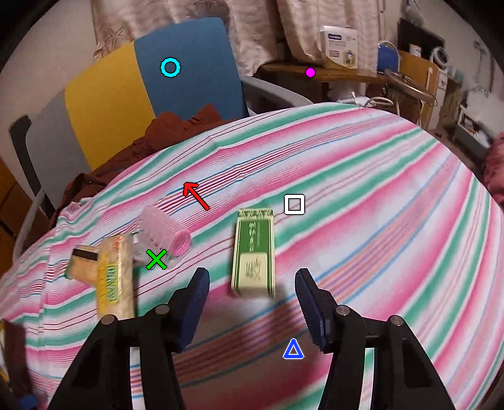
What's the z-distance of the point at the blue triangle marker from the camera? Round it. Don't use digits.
twelve centimetres
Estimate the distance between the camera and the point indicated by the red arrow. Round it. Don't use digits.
twenty-four centimetres
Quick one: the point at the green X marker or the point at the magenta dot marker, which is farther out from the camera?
the point at the magenta dot marker
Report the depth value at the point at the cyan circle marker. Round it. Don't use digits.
fifty-three centimetres
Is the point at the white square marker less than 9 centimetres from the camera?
no
